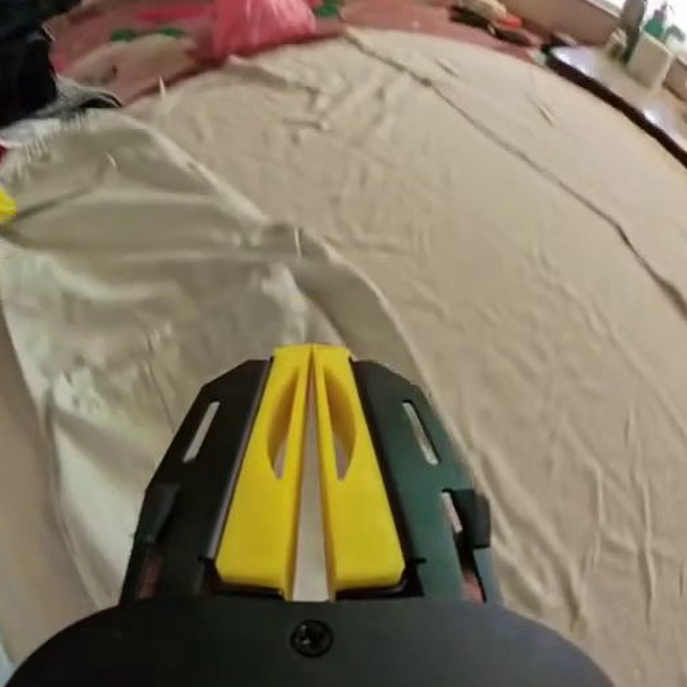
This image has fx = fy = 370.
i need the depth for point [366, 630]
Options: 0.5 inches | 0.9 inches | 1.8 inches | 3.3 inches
1.8 inches
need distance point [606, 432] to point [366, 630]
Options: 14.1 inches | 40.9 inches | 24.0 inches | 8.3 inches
14.1 inches
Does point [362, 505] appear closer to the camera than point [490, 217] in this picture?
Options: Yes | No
Yes
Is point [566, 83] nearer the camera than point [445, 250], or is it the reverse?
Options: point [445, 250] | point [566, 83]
point [445, 250]
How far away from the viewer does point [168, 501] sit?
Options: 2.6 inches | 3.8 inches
2.6 inches
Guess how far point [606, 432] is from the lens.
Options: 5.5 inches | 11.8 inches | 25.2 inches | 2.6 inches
11.8 inches
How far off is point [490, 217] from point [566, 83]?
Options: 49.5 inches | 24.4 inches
24.4 inches
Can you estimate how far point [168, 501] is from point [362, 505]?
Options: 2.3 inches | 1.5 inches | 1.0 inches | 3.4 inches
1.5 inches
